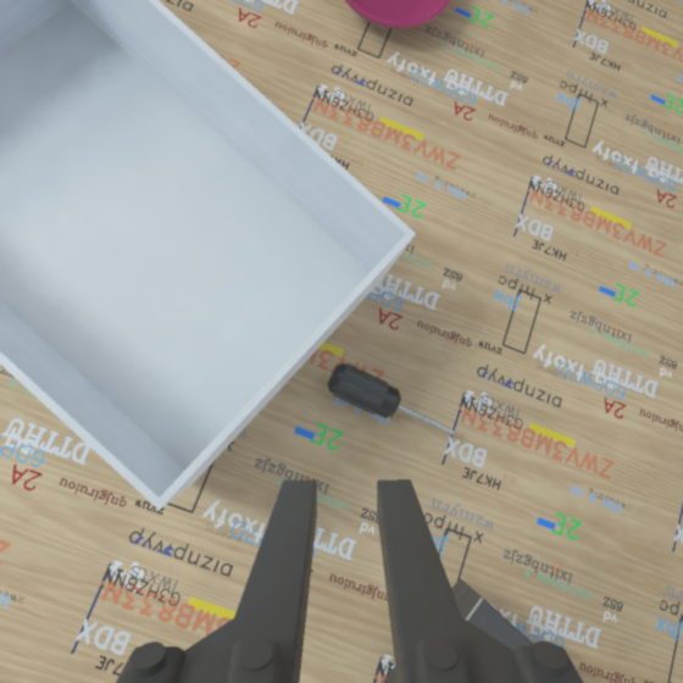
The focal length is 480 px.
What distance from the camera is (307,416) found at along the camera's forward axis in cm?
27.8

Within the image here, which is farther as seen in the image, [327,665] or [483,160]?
[483,160]

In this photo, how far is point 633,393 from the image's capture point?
12.09 inches

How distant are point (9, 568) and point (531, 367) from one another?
31.3 cm

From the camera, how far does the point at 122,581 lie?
0.826 feet

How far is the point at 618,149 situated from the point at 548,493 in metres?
0.242

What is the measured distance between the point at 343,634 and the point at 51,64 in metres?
0.374

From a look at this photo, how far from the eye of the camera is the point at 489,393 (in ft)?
0.966

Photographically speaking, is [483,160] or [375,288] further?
[483,160]

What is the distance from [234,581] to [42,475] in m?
0.118

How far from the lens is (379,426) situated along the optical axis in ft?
0.926

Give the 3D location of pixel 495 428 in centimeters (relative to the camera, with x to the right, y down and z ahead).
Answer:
(9.4, 5.3, 29.1)

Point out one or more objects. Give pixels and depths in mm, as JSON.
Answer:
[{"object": "bin", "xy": [164, 236], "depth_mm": 280}, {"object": "screwdriver", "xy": [372, 394], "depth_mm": 265}]

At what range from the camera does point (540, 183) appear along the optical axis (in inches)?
12.70

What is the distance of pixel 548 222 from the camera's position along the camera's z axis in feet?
1.045

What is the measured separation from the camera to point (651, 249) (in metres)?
0.326

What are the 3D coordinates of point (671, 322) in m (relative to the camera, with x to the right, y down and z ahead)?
(0.221, -0.013, 0.319)

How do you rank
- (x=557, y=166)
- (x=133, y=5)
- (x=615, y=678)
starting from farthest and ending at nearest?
(x=557, y=166) → (x=615, y=678) → (x=133, y=5)
